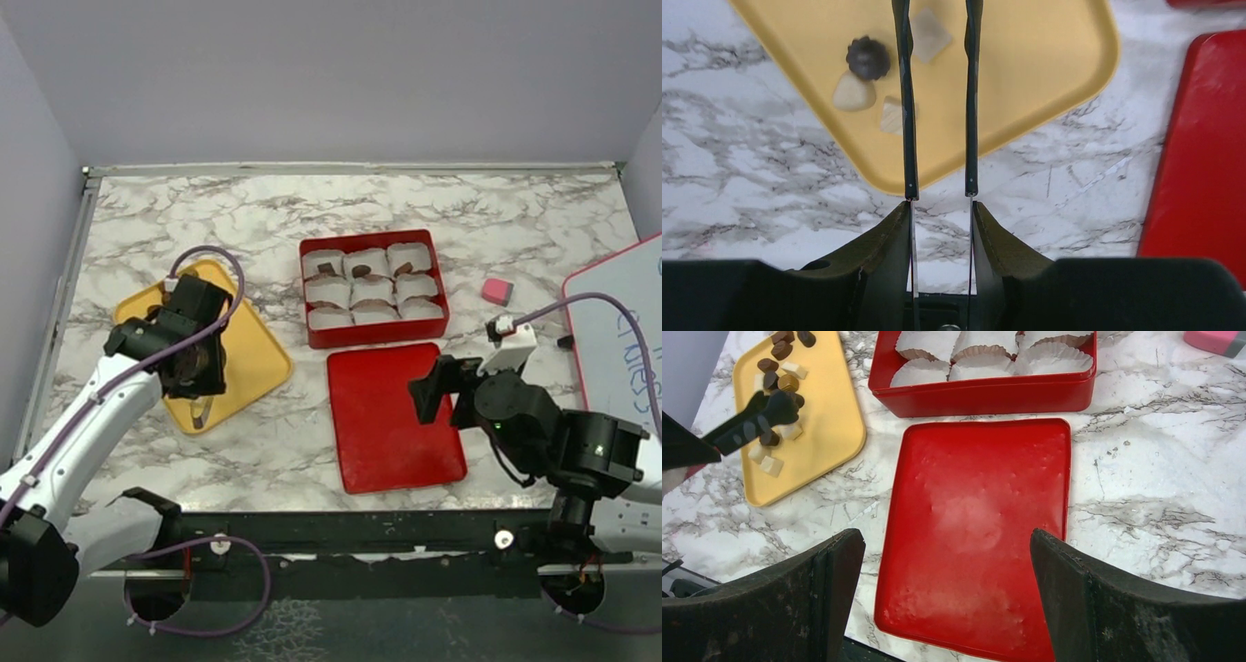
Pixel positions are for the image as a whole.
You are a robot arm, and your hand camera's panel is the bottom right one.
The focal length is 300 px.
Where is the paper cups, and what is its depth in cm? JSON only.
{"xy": [927, 345], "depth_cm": 39.5}
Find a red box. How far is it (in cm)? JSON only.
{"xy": [985, 396], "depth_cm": 32.2}
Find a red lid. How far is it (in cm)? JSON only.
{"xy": [979, 524], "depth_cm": 33.1}
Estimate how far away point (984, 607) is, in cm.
30.9
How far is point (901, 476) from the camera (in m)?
0.376
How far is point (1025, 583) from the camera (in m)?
0.301
